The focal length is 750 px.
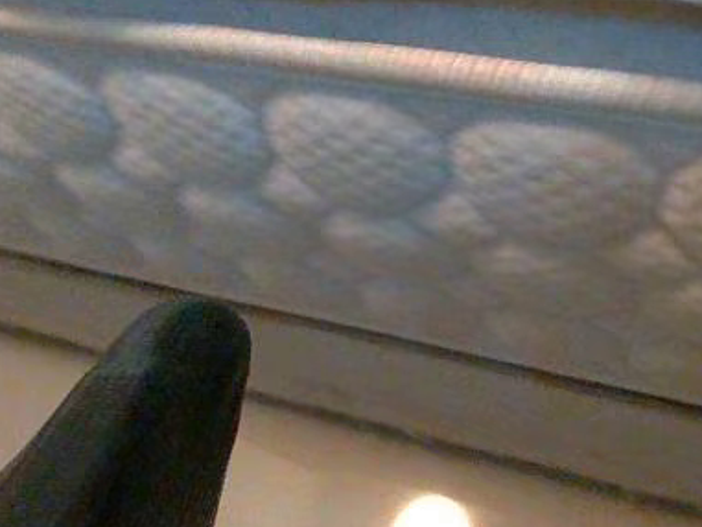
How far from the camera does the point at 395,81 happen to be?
0.663ft

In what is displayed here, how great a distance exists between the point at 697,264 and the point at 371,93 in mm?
106

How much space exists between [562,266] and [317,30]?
10.6cm

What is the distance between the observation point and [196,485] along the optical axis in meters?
0.082

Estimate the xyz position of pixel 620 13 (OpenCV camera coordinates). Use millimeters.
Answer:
(59, -55, 159)

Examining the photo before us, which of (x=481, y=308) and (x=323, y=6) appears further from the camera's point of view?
(x=481, y=308)

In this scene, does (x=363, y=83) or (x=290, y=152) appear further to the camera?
(x=290, y=152)

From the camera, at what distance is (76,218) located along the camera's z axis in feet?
1.188

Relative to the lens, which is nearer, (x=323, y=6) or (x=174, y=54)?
(x=323, y=6)

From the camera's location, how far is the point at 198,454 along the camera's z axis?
0.082 metres

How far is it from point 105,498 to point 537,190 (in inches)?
6.67

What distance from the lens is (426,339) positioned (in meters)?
0.337

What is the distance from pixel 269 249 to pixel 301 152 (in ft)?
0.245

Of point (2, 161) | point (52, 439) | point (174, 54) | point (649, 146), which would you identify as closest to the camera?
point (52, 439)

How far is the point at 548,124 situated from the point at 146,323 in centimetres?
13.2

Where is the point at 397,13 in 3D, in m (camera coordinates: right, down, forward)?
(0.012, -0.062, 0.185)

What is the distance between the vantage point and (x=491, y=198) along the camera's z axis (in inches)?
8.75

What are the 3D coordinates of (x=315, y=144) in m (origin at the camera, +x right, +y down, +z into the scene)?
(-0.010, -0.037, 0.235)

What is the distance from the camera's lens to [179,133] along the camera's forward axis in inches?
10.30

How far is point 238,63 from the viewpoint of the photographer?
22.2 cm

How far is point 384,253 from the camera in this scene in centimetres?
27.4

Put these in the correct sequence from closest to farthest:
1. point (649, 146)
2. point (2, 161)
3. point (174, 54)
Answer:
point (649, 146)
point (174, 54)
point (2, 161)

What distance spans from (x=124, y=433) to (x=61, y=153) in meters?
0.261
